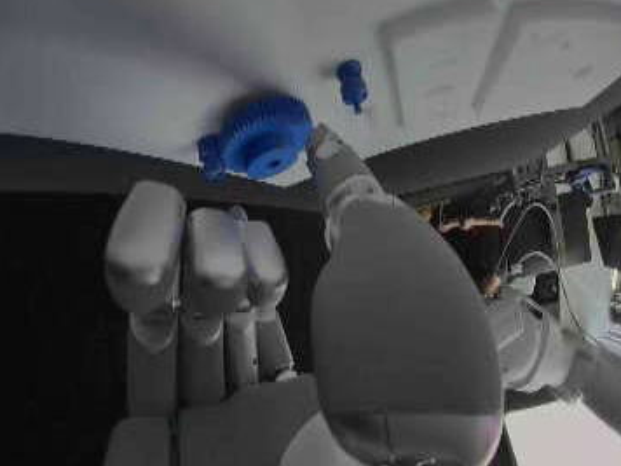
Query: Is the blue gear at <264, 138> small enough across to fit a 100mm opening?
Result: yes
